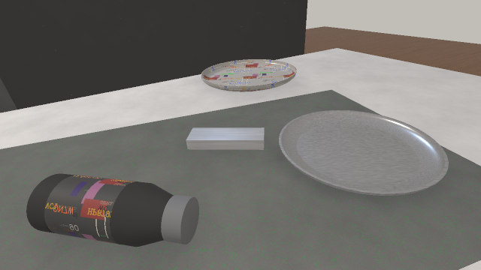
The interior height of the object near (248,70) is 1.3 cm.
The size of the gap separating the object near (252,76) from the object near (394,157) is 11.3 cm.
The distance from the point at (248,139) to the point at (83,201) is 15.9 cm.
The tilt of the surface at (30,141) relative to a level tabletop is 1°.
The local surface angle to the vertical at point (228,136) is 88°.
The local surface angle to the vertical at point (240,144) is 2°.
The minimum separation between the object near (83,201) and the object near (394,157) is 9.5 cm.
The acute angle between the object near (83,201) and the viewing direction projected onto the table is 76°.
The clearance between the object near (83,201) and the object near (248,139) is 9.1 cm.
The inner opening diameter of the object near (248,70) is 17.9 cm.
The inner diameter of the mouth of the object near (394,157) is 14.8 cm.
